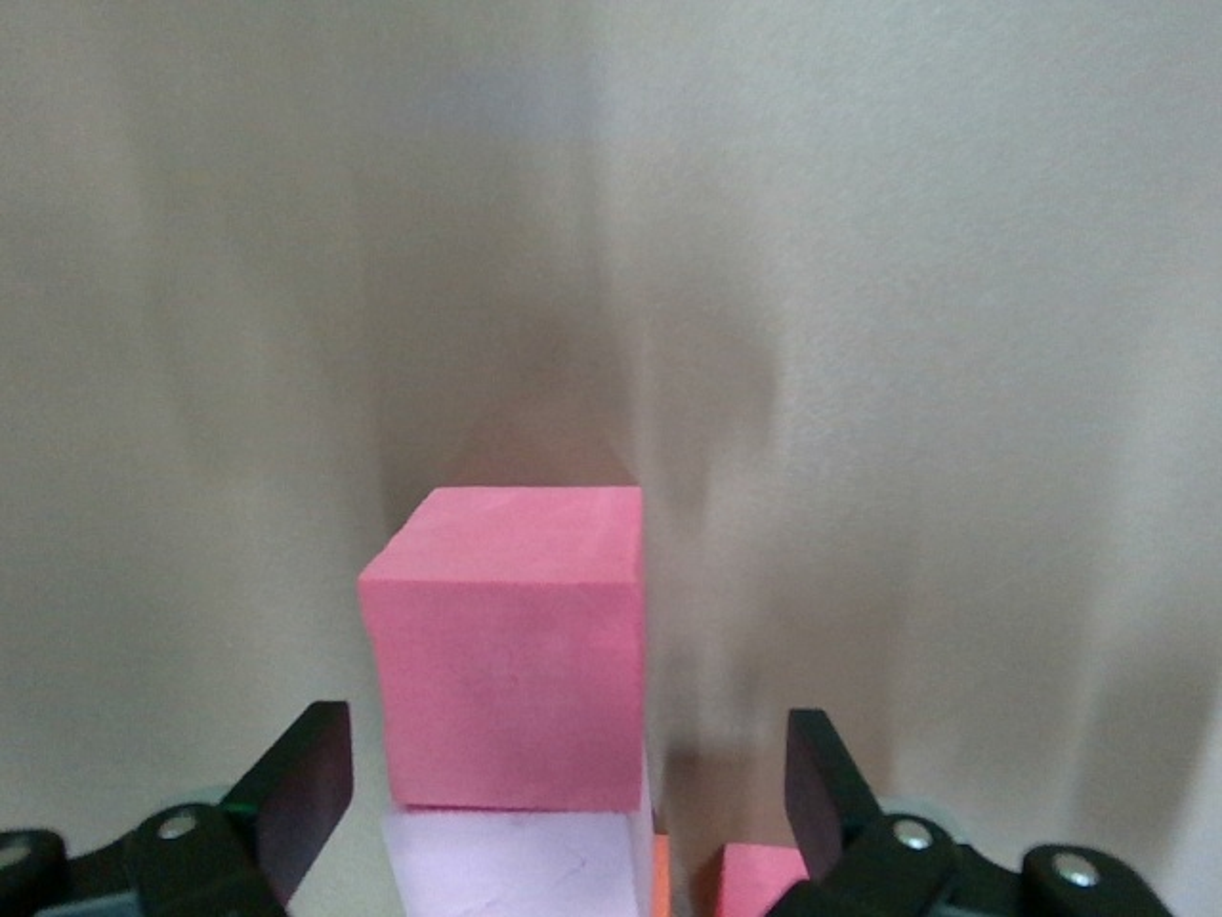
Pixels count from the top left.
Before the grasp: does the pink block at (503, 600) fit within a 10 cm grip aperture?
A) Yes
B) No
A
